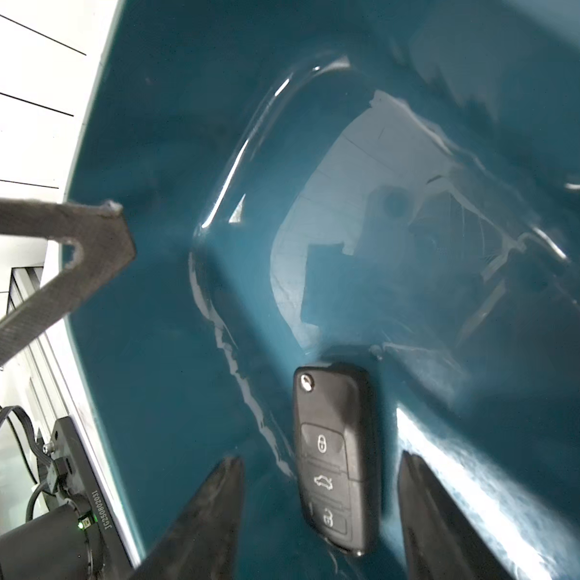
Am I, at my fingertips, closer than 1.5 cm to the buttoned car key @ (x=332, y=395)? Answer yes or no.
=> No
